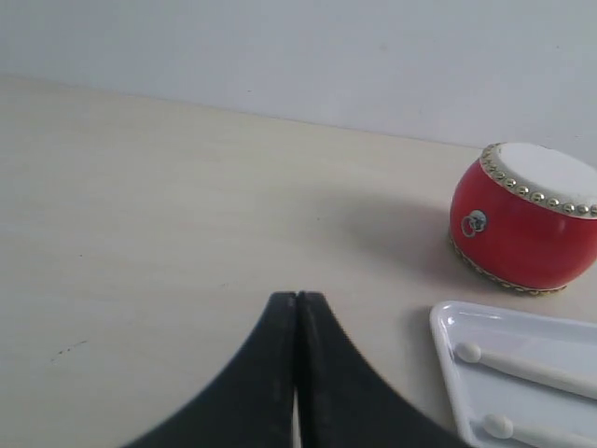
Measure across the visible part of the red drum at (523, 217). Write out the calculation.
Real size ≈ 14.8 cm
Opposite edges: (523, 144), (523, 291)
Size in pixels = 291 - 144 = 147 px
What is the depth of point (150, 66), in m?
0.67
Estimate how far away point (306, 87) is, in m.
0.69
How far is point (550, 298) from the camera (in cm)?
44.9
